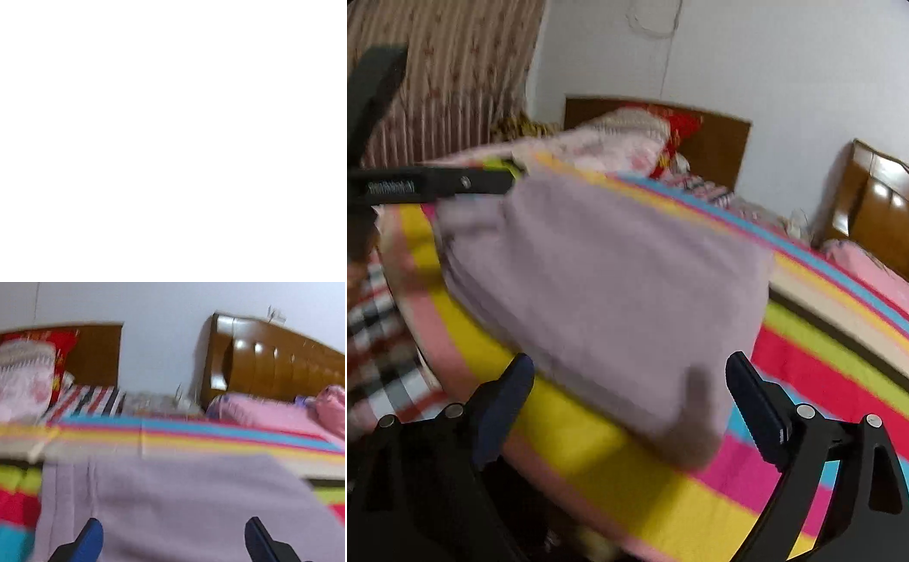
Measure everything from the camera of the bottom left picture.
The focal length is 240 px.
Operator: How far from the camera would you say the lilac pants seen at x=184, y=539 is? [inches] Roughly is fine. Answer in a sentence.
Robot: It's 7 inches away.
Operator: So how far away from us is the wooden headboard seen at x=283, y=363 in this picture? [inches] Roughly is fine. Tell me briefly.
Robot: 66 inches or so.
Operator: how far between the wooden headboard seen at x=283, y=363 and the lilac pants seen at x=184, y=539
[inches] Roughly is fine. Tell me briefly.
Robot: Close to 72 inches.
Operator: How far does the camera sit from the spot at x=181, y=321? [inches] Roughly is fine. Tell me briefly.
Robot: Somewhere near 62 inches.
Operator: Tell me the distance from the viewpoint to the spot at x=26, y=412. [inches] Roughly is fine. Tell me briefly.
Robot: Maybe 34 inches.
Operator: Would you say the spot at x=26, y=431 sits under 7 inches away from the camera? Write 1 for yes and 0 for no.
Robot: 0
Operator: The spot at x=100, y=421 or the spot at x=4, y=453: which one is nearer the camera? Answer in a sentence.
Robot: The spot at x=4, y=453 is in front.
